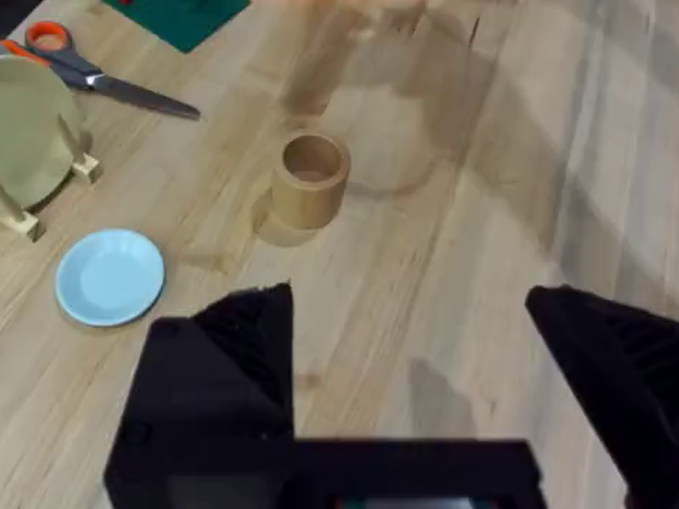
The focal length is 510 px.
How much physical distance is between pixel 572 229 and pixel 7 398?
1.496ft

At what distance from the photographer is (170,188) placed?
42.3 cm

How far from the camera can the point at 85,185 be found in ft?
1.358

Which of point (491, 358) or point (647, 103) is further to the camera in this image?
point (647, 103)

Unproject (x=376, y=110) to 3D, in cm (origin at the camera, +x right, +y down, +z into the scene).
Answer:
(3.4, -13.5, 49.0)

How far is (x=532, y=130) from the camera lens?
0.503 m

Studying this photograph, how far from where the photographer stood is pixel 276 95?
1.586ft

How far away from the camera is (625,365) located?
13.1 cm

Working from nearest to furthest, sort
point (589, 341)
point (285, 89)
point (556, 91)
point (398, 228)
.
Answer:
point (589, 341) < point (398, 228) < point (285, 89) < point (556, 91)

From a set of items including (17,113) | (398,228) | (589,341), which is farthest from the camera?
(398,228)

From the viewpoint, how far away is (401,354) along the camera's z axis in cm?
38.6

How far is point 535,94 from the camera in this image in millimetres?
525

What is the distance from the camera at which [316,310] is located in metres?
0.392

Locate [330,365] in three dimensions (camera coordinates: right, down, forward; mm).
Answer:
(-7, 81, 374)

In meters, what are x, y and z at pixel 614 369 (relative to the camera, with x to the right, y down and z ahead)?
(0.068, 0.029, 0.133)

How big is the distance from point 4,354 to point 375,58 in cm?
41.9

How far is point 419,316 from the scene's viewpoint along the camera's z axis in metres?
0.402

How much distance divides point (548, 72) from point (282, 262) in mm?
344

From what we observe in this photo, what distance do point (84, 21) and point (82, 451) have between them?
0.411m

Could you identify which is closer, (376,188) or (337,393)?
(337,393)

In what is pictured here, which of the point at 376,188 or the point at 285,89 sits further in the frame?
the point at 285,89

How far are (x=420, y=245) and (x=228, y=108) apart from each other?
0.707ft

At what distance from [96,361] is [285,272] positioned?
0.498 feet
